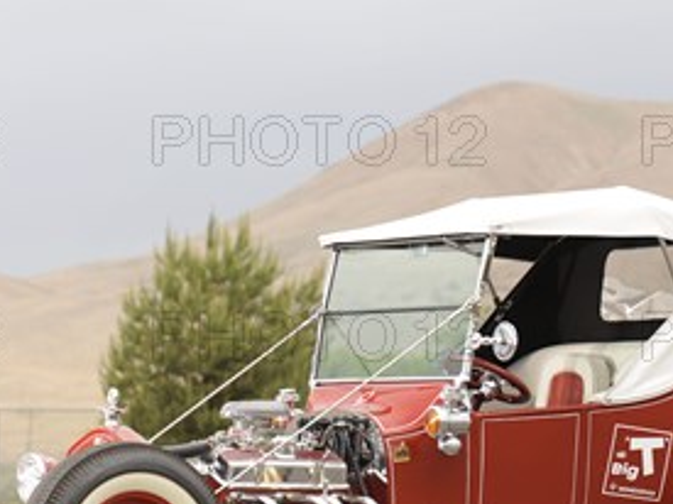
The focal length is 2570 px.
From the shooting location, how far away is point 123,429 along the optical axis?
14.1 metres

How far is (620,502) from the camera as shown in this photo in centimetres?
1475

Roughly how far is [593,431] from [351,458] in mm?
1424

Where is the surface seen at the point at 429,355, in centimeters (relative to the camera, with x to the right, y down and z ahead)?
(54, 60, 1482)

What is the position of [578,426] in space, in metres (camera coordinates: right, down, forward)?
(1.38, 0.99, 14.60)

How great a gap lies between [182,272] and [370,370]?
2973 cm

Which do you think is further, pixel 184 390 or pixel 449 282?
pixel 184 390

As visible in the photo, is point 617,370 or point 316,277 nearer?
point 617,370

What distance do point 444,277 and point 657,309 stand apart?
1621mm

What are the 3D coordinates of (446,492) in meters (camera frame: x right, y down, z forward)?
(0.60, 1.32, 14.10)

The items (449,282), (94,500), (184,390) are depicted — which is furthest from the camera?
(184,390)

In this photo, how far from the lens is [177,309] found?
146ft

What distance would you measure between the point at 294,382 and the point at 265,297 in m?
2.51

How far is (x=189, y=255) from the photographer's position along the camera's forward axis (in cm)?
4479

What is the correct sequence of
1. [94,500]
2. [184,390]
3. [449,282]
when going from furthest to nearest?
[184,390] > [449,282] > [94,500]

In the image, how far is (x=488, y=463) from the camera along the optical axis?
14258mm

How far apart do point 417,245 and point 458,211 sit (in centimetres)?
36

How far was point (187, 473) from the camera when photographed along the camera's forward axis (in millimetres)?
12947

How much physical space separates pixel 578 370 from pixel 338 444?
161 centimetres

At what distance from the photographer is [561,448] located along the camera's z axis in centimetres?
1453

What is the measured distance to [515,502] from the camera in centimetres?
1436

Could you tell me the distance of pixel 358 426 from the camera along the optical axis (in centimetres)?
1439
